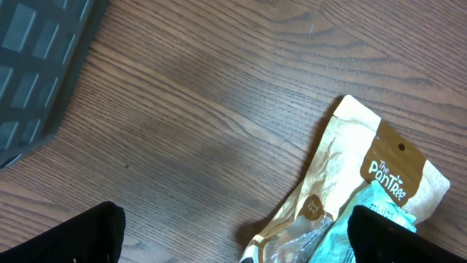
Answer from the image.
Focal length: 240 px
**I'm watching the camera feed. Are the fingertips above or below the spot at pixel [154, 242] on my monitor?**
Above

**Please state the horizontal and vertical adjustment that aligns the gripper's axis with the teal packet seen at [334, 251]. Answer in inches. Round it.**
Right 4 in; down 5 in

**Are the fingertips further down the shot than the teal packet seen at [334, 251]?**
No

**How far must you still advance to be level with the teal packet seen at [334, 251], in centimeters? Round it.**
8 cm

